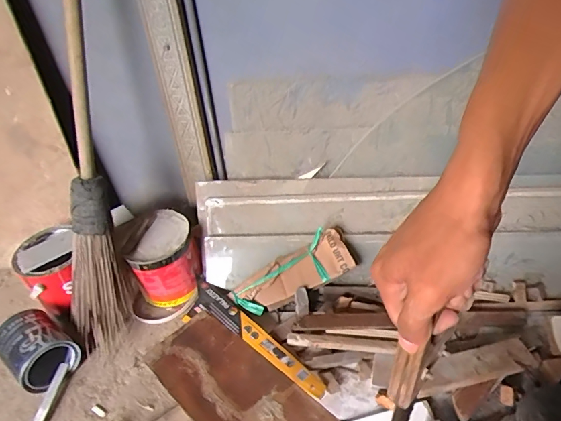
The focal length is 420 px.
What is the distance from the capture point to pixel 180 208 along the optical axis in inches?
44.37

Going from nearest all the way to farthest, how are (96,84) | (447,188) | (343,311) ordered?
1. (447,188)
2. (96,84)
3. (343,311)

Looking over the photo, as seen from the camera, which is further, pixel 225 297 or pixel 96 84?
pixel 225 297

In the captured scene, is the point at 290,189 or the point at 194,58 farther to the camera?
the point at 290,189

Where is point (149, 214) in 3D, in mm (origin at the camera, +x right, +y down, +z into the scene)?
(-294, 10, 936)

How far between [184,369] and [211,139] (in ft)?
1.67

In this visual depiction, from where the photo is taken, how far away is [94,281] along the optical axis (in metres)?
0.81

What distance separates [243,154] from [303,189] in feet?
0.49

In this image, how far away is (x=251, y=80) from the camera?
86.0 centimetres

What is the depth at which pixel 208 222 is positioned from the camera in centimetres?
92.8

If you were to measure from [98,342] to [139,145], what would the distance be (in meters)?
0.44

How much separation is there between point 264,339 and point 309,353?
94 millimetres

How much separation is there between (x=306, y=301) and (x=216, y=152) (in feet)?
1.25

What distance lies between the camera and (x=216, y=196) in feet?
3.00

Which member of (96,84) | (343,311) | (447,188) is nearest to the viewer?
(447,188)

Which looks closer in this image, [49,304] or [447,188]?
[447,188]

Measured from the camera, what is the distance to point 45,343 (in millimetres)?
758

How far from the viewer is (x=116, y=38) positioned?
792 mm

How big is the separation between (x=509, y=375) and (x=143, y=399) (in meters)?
0.66

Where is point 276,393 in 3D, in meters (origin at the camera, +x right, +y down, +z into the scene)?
(-0.006, 0.237, 0.540)

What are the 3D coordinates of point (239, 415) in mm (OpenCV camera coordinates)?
(-51, 254, 518)

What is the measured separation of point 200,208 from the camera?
92.0 centimetres

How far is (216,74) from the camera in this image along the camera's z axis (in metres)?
0.85
